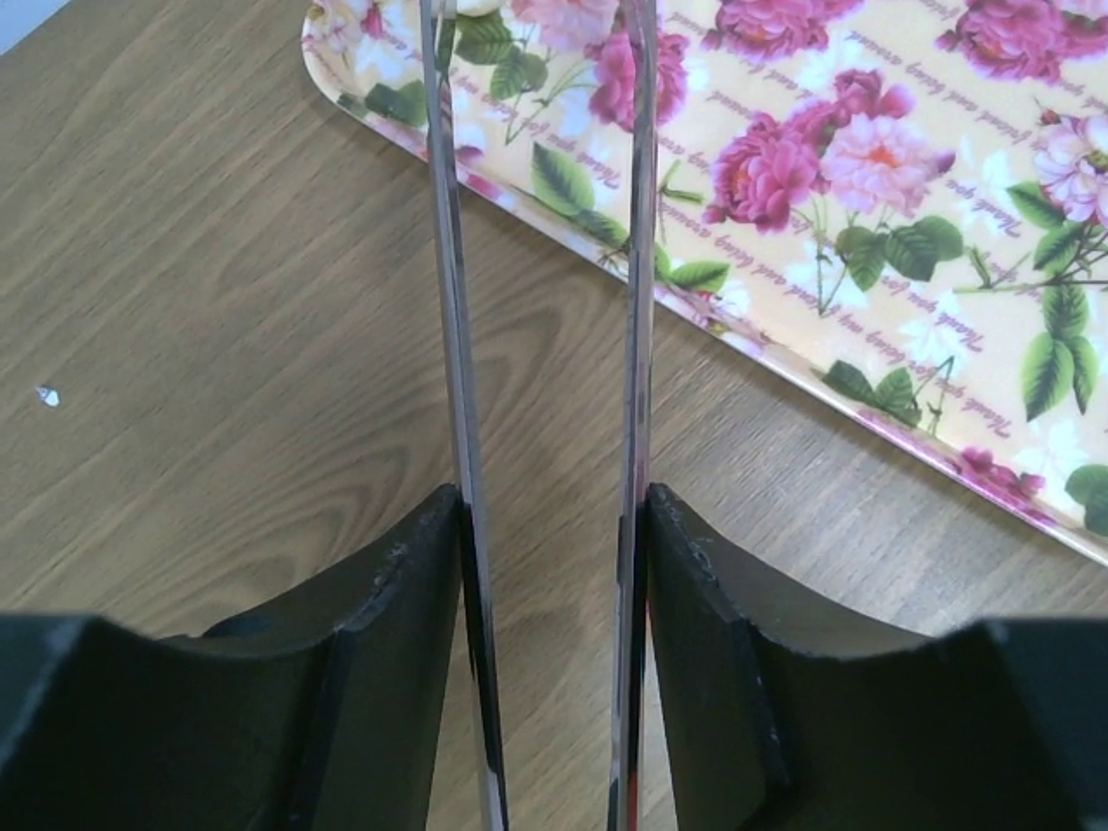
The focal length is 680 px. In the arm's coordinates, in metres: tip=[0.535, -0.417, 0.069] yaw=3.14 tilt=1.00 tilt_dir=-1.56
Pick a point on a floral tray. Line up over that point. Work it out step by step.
Floral tray: pixel (883, 194)
Spot straight below the gripper: (557, 500)
Error right in the image ~ 0.098 m
Error up in the image ~ 0.089 m
Image right, in the arm's axes = (cos(yaw), sin(yaw)) = (cos(3.14), sin(3.14)) = (-1.000, 0.002)
Image up, in the arm's axes = (-sin(yaw), cos(yaw)) = (-0.002, -1.000)
Move = error right * image right + error up * image up = 0.098 * (-1.000, 0.002) + 0.089 * (-0.002, -1.000) = (-0.098, -0.089) m
New position = tip + move = (0.535, -0.417) + (-0.098, -0.089) = (0.437, -0.506) m
Length of the move = sqrt((-0.098)**2 + (-0.089)**2) = 0.132 m
Lined up before the move (within 0.02 m)? 0.132 >= 0.02, so no
